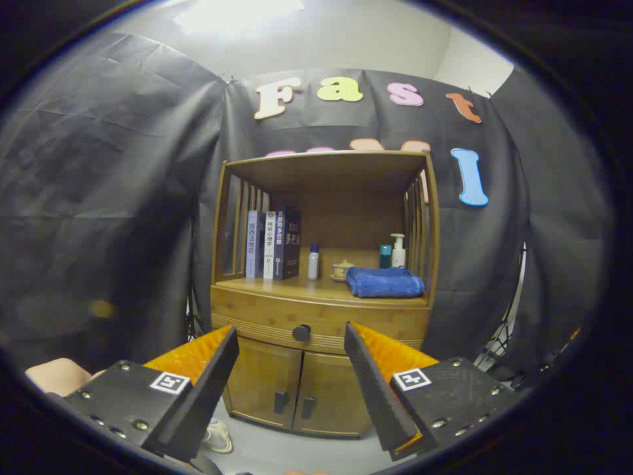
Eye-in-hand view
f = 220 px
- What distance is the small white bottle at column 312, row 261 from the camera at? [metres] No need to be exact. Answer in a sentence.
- From the lens, the small white bottle at column 312, row 261 is about 0.72 meters away.
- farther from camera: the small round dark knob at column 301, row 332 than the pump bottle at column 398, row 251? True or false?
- false
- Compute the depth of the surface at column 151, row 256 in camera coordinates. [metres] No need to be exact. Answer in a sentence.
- The image puts the surface at column 151, row 256 at a depth of 0.59 meters.
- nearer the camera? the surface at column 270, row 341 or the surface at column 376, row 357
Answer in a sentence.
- Looking at the surface at column 270, row 341 and the surface at column 376, row 357, the camera sits closer to the surface at column 376, row 357.
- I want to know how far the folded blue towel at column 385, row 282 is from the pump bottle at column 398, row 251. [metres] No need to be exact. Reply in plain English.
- Straight-line distance, the folded blue towel at column 385, row 282 to the pump bottle at column 398, row 251: 0.25 meters.
